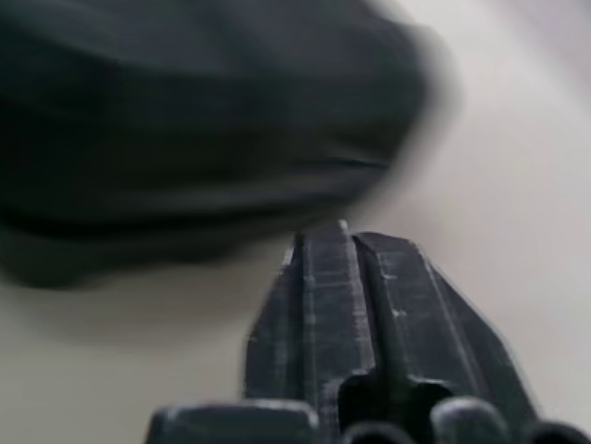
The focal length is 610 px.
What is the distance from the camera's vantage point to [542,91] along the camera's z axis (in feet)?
1.07

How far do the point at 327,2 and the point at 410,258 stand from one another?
0.13m

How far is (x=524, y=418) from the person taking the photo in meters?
0.07

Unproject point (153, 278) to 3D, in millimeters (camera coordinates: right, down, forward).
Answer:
(-37, 15, 160)

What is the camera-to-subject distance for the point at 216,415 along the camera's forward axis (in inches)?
2.41

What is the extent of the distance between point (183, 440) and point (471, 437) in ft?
0.09

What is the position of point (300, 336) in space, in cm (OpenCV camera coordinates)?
(0.1, 1.4, 7.2)

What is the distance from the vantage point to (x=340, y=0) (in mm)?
196

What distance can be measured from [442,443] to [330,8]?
0.502 feet

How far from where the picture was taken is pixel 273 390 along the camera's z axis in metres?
0.07

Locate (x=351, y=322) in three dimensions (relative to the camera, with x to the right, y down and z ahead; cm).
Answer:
(0.7, 1.2, 7.3)

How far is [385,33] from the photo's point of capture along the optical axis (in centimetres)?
18.8

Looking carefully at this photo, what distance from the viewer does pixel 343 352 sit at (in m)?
0.07

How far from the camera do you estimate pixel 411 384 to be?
66mm

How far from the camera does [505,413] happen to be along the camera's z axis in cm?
6.7
